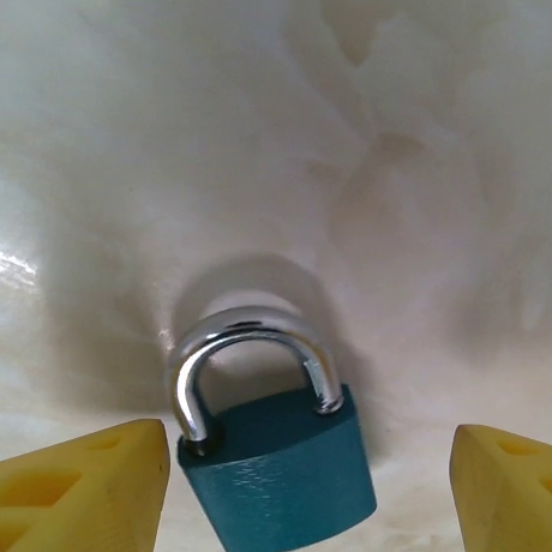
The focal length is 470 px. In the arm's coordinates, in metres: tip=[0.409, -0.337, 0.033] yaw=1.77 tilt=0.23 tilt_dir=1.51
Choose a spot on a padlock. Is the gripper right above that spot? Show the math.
Padlock: at (279, 474)
Spot straight below the gripper: (310, 446)
Offset right in the picture ≈ -0.007 m
Offset up in the picture ≈ -0.003 m
Picture right, in the arm's axes = (cos(yaw), sin(yaw)) = (cos(1.77), sin(1.77)) = (-0.198, 0.980)
Picture up, in the arm's axes = (-sin(yaw), cos(yaw)) = (-0.980, -0.198)
Move = offset right · picture right + offset up · picture up = -0.007 · (-0.198, 0.980) + (-0.003) · (-0.980, -0.198) = (0.004, -0.006) m
Goal = tip + move = (0.409, -0.337) + (0.004, -0.006) = (0.413, -0.343) m
Distance to move = √(0.004² + (-0.006)²) = 0.007 m
Lined up (within 0.02 m)? 0.007 < 0.02, so yes
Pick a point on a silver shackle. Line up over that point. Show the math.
Silver shackle: at (245, 348)
Spot straight below the gripper: (310, 446)
Offset right in the picture ≈ -0.010 m
Offset up in the picture ≈ 0.016 m
Picture right, in the arm's axes = (cos(yaw), sin(yaw)) = (cos(1.77), sin(1.77)) = (-0.198, 0.980)
Picture up, in the arm's axes = (-sin(yaw), cos(yaw)) = (-0.980, -0.198)
Move = offset right · picture right + offset up · picture up = -0.010 · (-0.198, 0.980) + 0.016 · (-0.980, -0.198) = (-0.014, -0.013) m
Goal = tip + move = (0.409, -0.337) + (-0.014, -0.013) = (0.395, -0.350) m
Distance to move = √((-0.014)² + (-0.013)²) = 0.019 m
Lined up before moving (within 0.02 m)? 0.019 < 0.02, so yes
